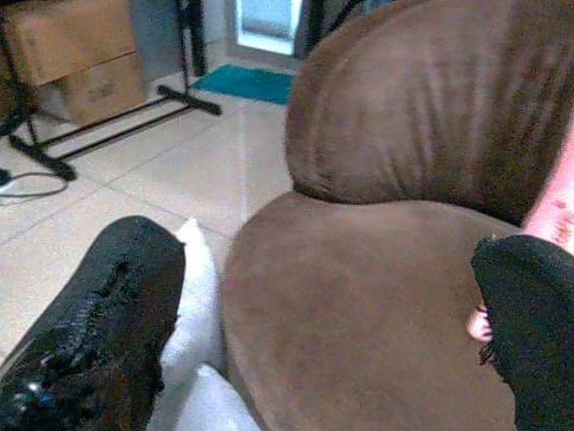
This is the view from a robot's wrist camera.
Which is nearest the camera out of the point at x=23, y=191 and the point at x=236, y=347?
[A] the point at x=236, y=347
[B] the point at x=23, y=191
A
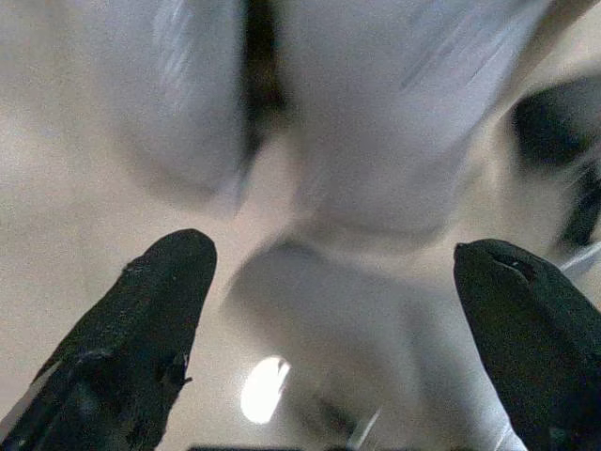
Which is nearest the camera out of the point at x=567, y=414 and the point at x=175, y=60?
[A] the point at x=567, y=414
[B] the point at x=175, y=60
A
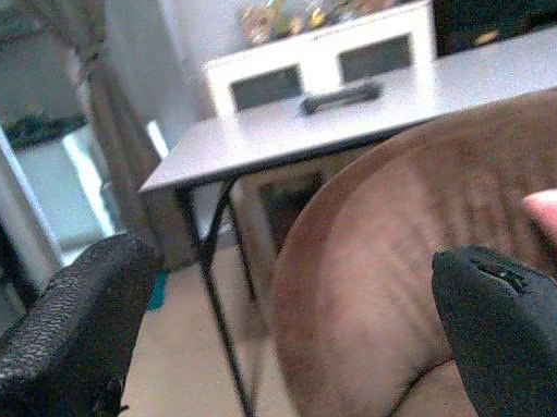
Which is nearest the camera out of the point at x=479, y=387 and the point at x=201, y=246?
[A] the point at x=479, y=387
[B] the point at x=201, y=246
A
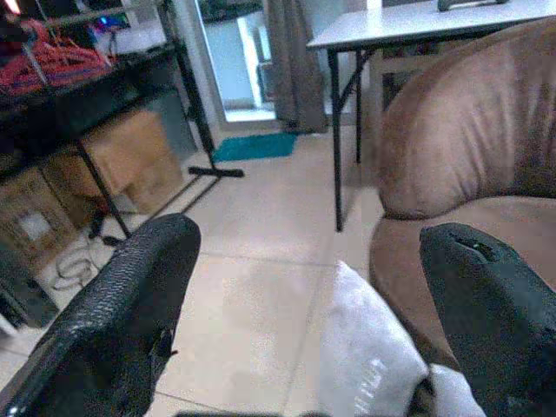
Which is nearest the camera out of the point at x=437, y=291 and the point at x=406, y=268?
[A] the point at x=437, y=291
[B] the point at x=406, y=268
A
